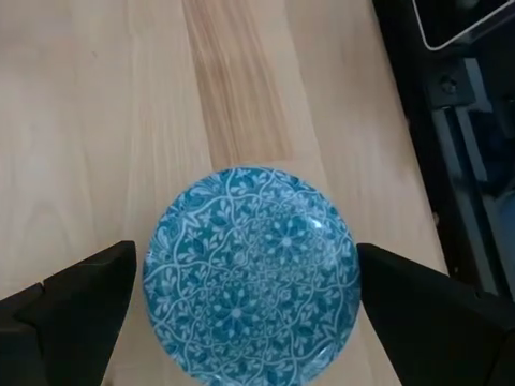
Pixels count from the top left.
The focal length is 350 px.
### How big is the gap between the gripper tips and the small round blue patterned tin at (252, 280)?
1.3 cm.

